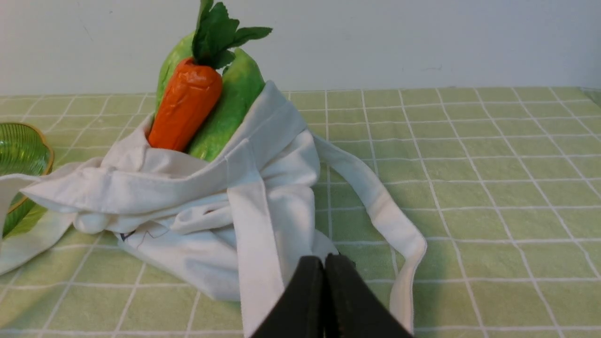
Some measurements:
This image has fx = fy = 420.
Between the point at (125, 59) and the point at (104, 143), which is at greater depth? Answer in JSON.
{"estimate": "point at (125, 59)"}

Estimate depth: the point at (102, 107). Measure in centimetres. Round it. Answer in JSON.
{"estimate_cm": 55}

Let me know the depth of the point at (410, 81). Measure in centimetres. Round it. Answer in JSON.
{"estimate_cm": 56}

Tell me how far it is between the point at (412, 147) and the point at (102, 107). Measure in centimetres. Round it. Answer in JSON.
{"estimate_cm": 39}

In the actual world, the point at (410, 81) is how far from the point at (104, 143)? Measure in centimetres. Round it. Answer in JSON.
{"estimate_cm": 38}

distance from camera to the point at (412, 147)? Measure in centimetres. Round it. Answer in JSON.
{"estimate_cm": 46}

